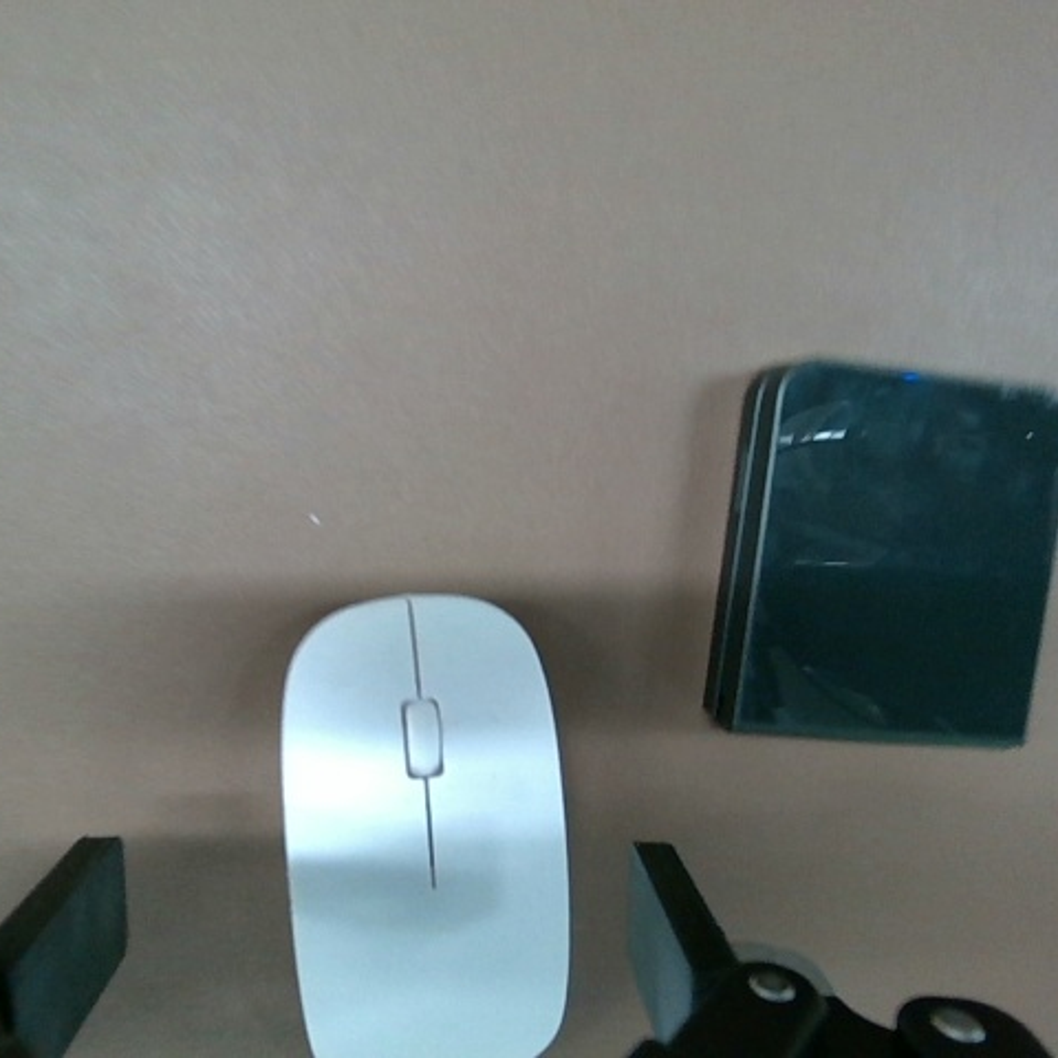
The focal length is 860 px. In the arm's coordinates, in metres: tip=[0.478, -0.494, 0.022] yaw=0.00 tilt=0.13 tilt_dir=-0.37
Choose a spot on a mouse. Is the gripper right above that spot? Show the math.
Mouse: at (422, 765)
Going straight down, the gripper lands at: (378, 861)
Offset right in the picture ≈ 0.009 m
Offset up in the picture ≈ 0.018 m
Picture right, in the arm's axes = (cos(yaw), sin(yaw)) = (cos(0.00), sin(0.00)) = (1.000, 0.000)
Picture up, in the arm's axes = (-sin(yaw), cos(yaw)) = (0.000, 1.000)
Move = offset right · picture right + offset up · picture up = 0.009 · (1.000, 0.000) + 0.018 · (0.000, 1.000) = (0.009, 0.018) m
New position = tip + move = (0.478, -0.494) + (0.009, 0.018) = (0.487, -0.476) m
Distance to move = √(0.009² + 0.018²) = 0.02012 m
Lined up (within 0.02 m)? 0.02012 ≥ 0.02, so no
